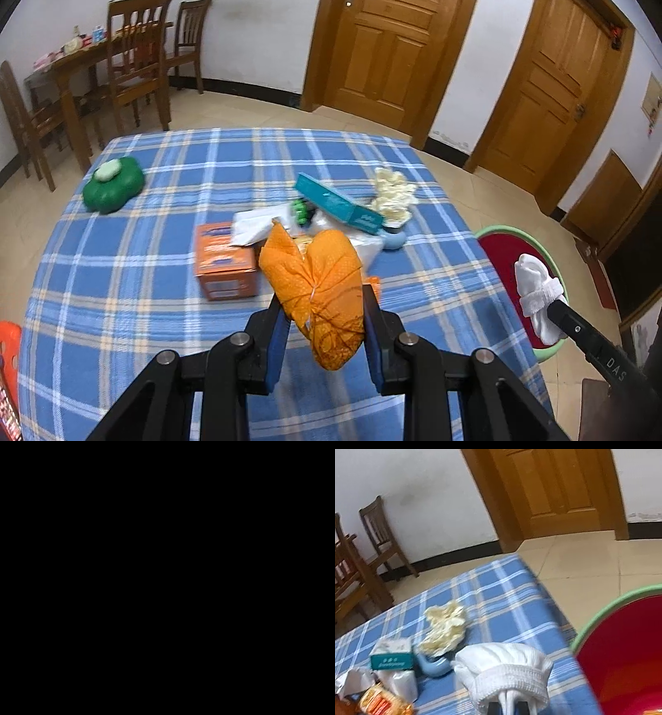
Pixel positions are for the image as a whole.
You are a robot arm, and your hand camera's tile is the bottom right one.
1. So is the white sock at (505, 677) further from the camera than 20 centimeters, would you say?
no
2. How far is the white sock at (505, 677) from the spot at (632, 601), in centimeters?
roughly 26.1 centimeters
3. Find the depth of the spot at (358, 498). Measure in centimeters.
It's roughly 226.3 centimeters from the lens.
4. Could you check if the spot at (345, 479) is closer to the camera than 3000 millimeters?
yes
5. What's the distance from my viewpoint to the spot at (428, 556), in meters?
The depth is 2.420 meters.
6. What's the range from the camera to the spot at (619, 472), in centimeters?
I'd estimate 139.9 centimeters.
